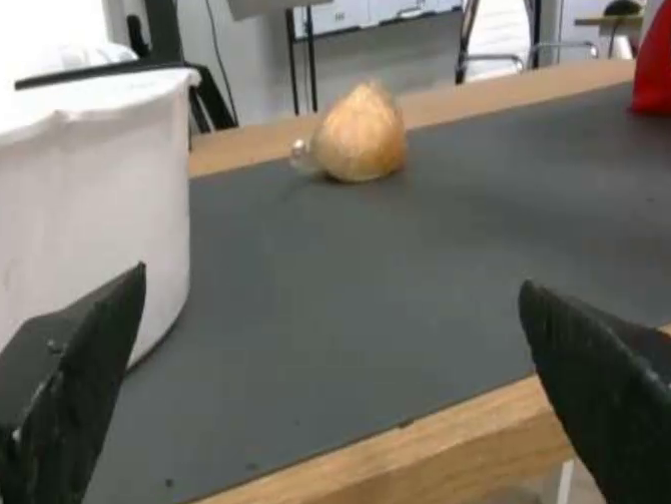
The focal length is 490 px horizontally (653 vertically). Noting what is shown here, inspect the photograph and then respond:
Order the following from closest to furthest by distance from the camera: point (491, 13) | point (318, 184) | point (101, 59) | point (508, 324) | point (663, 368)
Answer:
point (663, 368), point (508, 324), point (318, 184), point (101, 59), point (491, 13)

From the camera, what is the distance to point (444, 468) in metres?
0.19

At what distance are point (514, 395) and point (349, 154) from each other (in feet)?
0.84

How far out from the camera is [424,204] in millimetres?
385

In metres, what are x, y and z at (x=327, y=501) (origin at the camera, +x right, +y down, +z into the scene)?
(-0.003, 0.068, 0.175)

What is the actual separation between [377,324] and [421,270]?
5.8 cm

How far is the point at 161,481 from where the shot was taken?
0.569 ft

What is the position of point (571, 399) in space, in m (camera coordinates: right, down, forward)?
(0.051, 0.024, 0.109)

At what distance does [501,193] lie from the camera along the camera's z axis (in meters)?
0.39

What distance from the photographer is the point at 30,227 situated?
0.17 m

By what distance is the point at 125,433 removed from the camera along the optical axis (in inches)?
7.61

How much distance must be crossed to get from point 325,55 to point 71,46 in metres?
2.51

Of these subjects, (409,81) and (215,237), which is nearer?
(215,237)

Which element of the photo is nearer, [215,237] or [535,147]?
[215,237]

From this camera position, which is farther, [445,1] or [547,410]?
[445,1]

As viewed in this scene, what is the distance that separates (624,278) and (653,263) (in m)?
0.03

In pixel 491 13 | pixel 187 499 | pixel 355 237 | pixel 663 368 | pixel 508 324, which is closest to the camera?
pixel 663 368

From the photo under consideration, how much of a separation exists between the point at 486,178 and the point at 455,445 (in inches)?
10.45

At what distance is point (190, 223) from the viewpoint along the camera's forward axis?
394 mm

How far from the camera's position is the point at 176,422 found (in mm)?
198

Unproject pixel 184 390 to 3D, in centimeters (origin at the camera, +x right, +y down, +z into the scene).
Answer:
(-6.9, 4.7, 21.5)

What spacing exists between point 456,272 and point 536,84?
0.59m

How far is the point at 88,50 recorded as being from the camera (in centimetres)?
65.3
